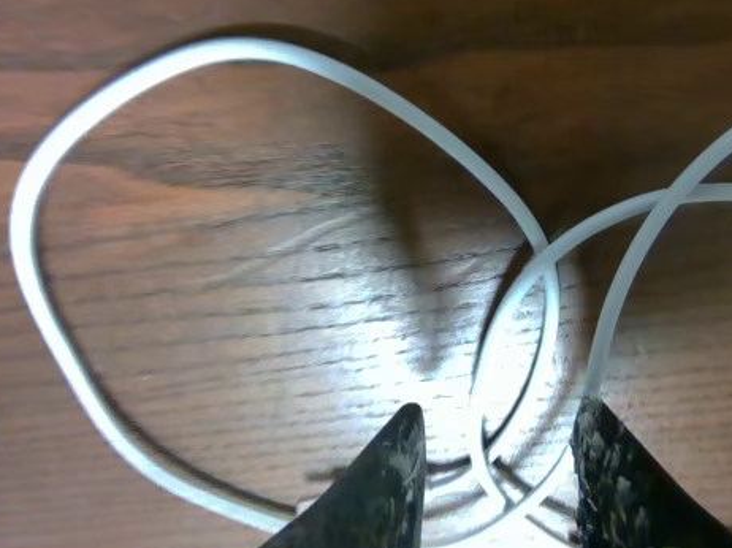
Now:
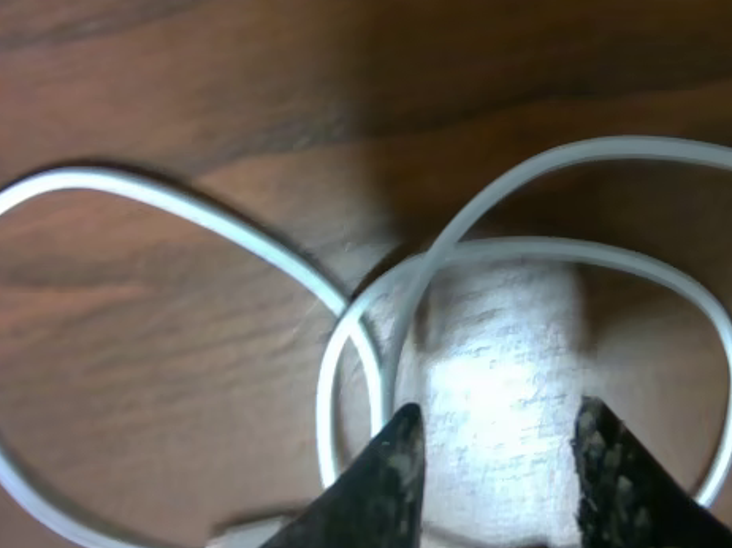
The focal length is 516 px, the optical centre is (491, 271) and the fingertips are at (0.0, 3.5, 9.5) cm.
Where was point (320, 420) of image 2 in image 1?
[468, 371]
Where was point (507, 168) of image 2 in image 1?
out of view
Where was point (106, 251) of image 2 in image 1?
[272, 145]
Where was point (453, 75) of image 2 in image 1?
out of view
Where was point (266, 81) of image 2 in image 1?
out of view
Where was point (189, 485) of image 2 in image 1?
[299, 428]
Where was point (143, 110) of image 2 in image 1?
out of view
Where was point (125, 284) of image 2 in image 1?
[285, 188]
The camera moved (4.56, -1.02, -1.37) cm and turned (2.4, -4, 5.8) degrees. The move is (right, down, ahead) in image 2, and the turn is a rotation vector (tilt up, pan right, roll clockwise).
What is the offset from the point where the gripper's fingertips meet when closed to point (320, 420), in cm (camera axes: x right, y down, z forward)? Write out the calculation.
Match in image 1: (468, 371)
Lens distortion: small
Without the rotation = (468, 371) rotated by (-2.4, 4, -5.8) degrees = (515, 394)
Shift in x = 515 - 320 = 195 px
Pixels from centre = 515 - 491 = 24 px
Depth = (focal length * move right - pixels from centre * move ahead) / shift = (516 * 4.56 - 24 * (-1.37)) / 195 = (2352.96 - (-32.88)) / 195 = 2385.84 / 195 = 12.2 cm
Right of the camera = (x - centre x) * depth / focal length = (320 - 491) * 12.2 / 516 = -4.0 cm
Down from the camera = (y - centre y) * depth / focal length = (420 - 271) * 12.2 / 516 = 3.5 cm
Offset = (right, down, depth) - fingertips = (-4.0, 3.5, 12.2) - (0.0, 3.5, 9.5) = (-4.0, 0.0, 2.7) cm
Is that point where the fingertips would close? no
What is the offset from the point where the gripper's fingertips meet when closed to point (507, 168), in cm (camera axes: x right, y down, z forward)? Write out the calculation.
Match in image 1: out of view, so can't triangulate
Depth by eye ~ 9.4 cm
Right of the camera = (x - centre x) * depth / focal length = (507 - 491) * 9.4 / 516 = 0.3 cm
Down from the camera = (y - centre y) * depth / focal length = (168 - 271) * 9.4 / 516 = -1.9 cm
Offset = (right, down, depth) - fingertips = (0.3, -1.9, 9.4) - (0.0, 3.5, 9.5) = (0.3, -5.4, -0.1) cm
Is that point where the fingertips would close? no
